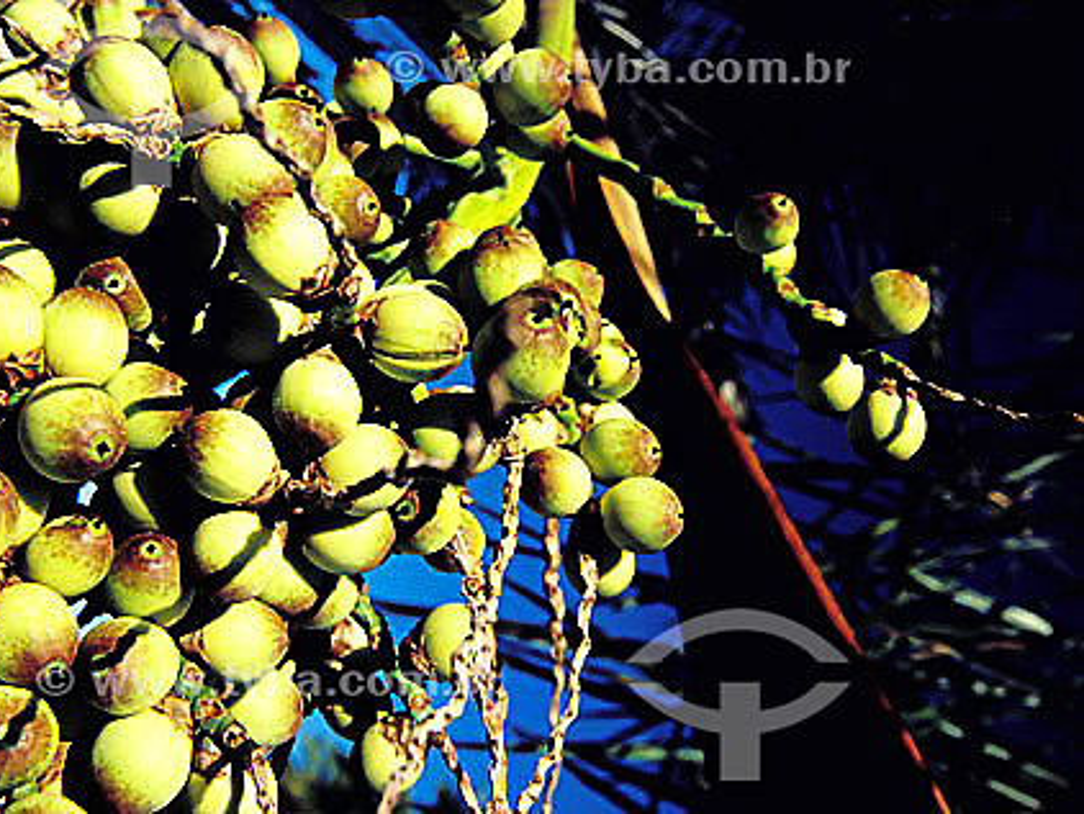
[request] Camera distance of the dried brown stem located at (574,699)? Round it.
[reply] 38 cm
